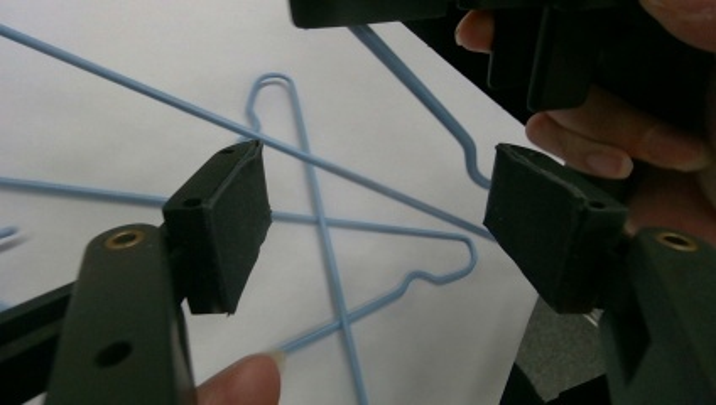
(1) How far back from the point at (661, 252) is the point at (292, 206) along the optical axis?
Solution: From the camera, the point at (292, 206) is more distant than the point at (661, 252) by 18.8 cm.
(2) Where along the depth axis is the point at (664, 171), counting from the camera?
Solution: From the lens, the point at (664, 171) is about 13.1 cm away.
(3) From this vantage point, how far off is the point at (380, 156)?
Solution: Measured from the camera, the point at (380, 156) is 31.9 cm away.
